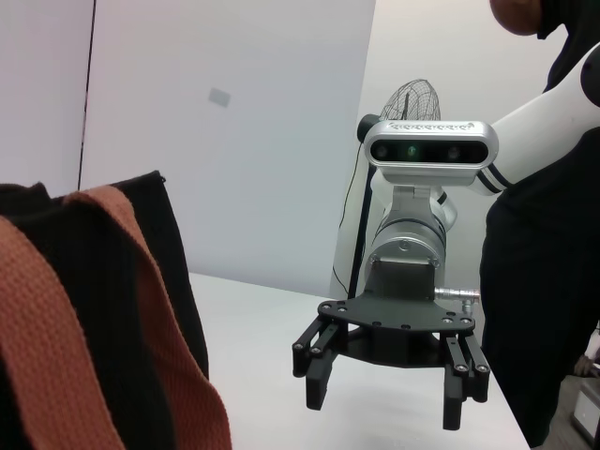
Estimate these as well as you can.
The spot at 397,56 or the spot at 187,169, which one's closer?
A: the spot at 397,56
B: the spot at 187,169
B
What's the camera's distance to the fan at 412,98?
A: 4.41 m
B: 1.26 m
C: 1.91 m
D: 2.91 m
C
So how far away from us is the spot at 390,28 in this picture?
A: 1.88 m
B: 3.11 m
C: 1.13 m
A
